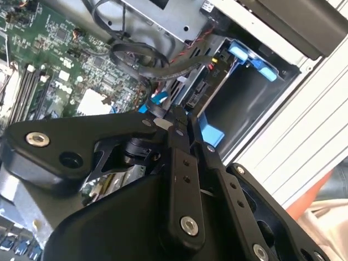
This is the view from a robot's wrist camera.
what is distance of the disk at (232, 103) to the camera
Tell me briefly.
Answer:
Looks like 0.272m.
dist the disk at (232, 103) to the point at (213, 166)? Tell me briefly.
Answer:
I get 0.180m.
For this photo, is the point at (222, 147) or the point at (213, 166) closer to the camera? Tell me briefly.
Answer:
Looks like the point at (213, 166).
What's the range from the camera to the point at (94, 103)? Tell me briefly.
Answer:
0.337m or so.
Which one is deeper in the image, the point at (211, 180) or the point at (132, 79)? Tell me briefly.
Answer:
My answer is the point at (132, 79).
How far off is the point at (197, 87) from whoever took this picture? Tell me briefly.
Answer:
About 0.203m from the camera.
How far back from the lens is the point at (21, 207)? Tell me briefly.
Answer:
0.067m, roughly.
